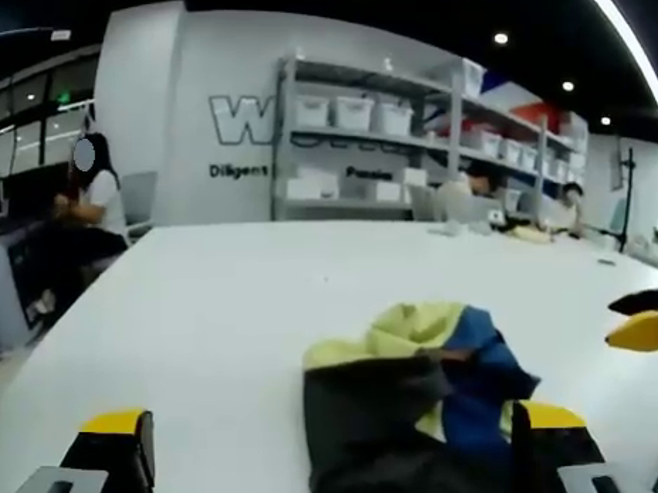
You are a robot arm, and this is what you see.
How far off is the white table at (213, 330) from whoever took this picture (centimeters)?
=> 36.6 centimeters
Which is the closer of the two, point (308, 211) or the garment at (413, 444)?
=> the garment at (413, 444)
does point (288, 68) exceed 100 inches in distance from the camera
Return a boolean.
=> false
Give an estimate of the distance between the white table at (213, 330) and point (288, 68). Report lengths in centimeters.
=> 207.2 centimeters
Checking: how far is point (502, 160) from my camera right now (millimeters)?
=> 2769 millimeters
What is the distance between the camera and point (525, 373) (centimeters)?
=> 21.9 centimeters
